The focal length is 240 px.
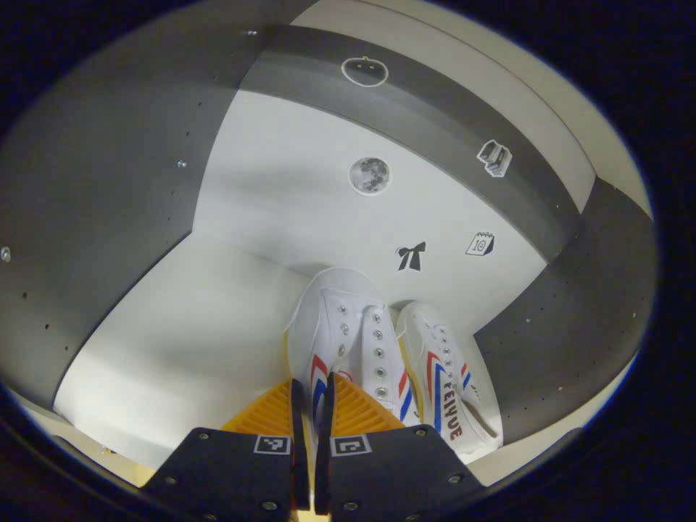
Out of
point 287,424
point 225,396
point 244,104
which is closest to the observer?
point 287,424

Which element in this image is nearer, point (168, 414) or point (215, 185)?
point (168, 414)

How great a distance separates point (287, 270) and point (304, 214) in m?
0.086

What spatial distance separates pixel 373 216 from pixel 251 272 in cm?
15.7

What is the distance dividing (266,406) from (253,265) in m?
0.204

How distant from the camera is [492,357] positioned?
318mm

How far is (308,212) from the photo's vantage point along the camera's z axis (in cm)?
24.2

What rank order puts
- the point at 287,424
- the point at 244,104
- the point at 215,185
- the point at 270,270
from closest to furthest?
1. the point at 287,424
2. the point at 244,104
3. the point at 215,185
4. the point at 270,270

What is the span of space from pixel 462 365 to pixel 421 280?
0.140 meters

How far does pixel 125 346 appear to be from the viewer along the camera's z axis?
106 mm

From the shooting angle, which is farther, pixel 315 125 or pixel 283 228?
pixel 283 228

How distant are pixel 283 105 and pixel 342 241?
7.12 inches

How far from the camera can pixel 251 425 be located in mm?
68

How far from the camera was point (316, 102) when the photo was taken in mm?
169

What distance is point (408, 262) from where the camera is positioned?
28.5 cm

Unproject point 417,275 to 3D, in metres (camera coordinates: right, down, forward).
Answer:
(0.094, 0.022, 0.298)

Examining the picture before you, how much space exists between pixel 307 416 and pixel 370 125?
0.864ft

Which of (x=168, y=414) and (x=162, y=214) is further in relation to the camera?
(x=162, y=214)

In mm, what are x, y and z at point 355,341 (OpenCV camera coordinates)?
(7, 67, 162)

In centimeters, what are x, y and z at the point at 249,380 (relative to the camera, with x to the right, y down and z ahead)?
(-7.6, 11.1, 15.2)

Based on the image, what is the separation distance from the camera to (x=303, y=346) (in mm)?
147

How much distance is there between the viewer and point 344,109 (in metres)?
0.175

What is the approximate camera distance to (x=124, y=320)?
120mm
